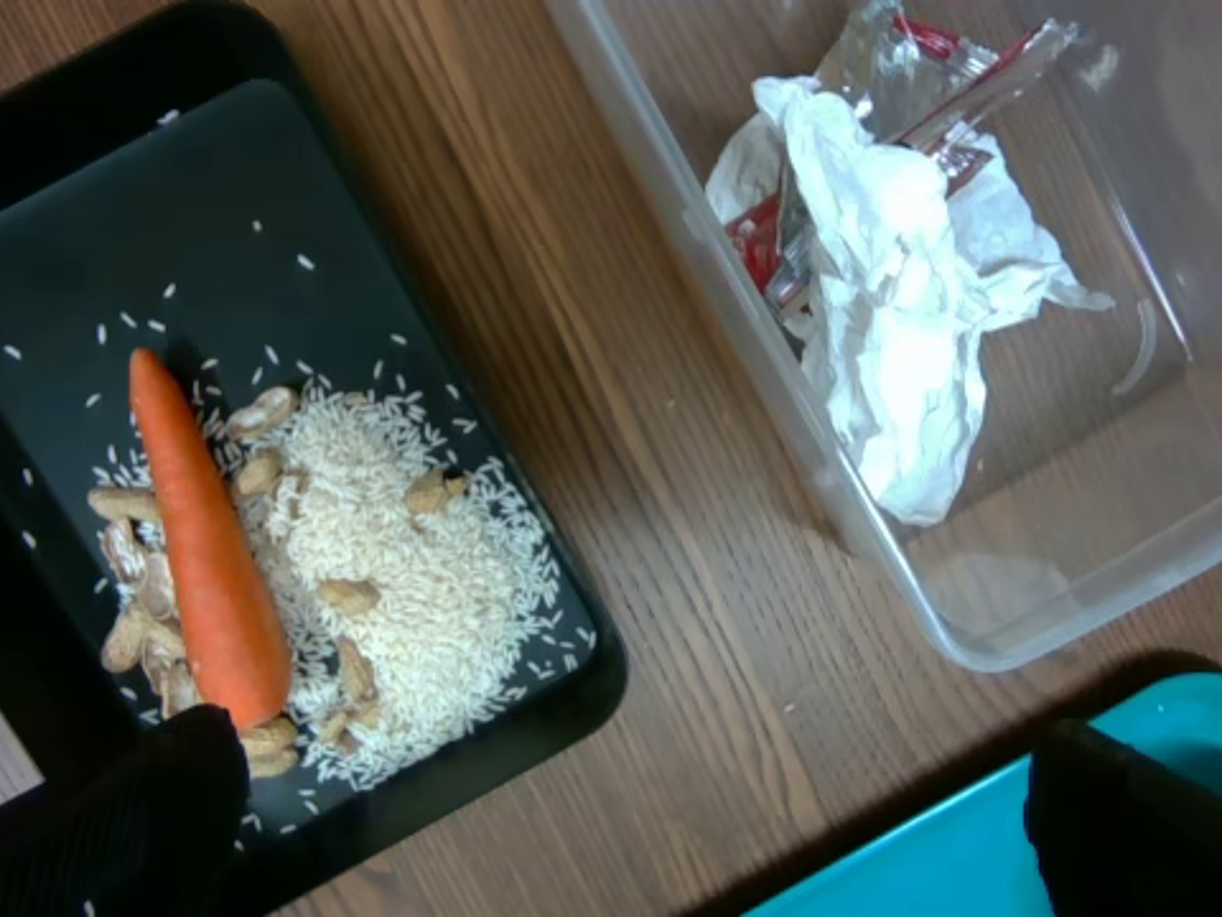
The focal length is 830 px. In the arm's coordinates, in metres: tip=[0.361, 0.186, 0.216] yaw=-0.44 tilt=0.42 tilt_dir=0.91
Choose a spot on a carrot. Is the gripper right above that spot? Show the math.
Carrot: at (238, 650)
Going straight down, the gripper lands at: (580, 525)
Error right in the image ~ -0.117 m
Error up in the image ~ -0.040 m
Image right, in the arm's axes = (cos(yaw), sin(yaw)) = (cos(-0.44), sin(-0.44)) = (0.905, -0.426)
Image up, in the arm's axes = (-sin(yaw), cos(yaw)) = (0.426, 0.905)
Move = error right * image right + error up * image up = -0.117 * (0.905, -0.426) + (-0.040) * (0.426, 0.905) = (-0.123, 0.014) m
Goal = tip + move = (0.361, 0.186) + (-0.123, 0.014) = (0.238, 0.200) m
Length of the move = sqrt((-0.123)**2 + 0.014**2) = 0.124 m
Lined up (within 0.02 m)? 0.124 >= 0.02, so no
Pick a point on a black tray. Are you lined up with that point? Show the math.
Black tray: at (16, 230)
Going straight down, the gripper lands at: (580, 525)
Error right in the image ~ -0.201 m
Error up in the image ~ 0.105 m
Image right, in the arm's axes = (cos(yaw), sin(yaw)) = (cos(-0.44), sin(-0.44)) = (0.905, -0.426)
Image up, in the arm's axes = (-sin(yaw), cos(yaw)) = (0.426, 0.905)
Move = error right * image right + error up * image up = -0.201 * (0.905, -0.426) + 0.105 * (0.426, 0.905) = (-0.137, 0.181) m
Goal = tip + move = (0.361, 0.186) + (-0.137, 0.181) = (0.224, 0.367) m
Length of the move = sqrt((-0.137)**2 + 0.181**2) = 0.227 m
Lined up (within 0.02 m)? 0.227 >= 0.02, so no
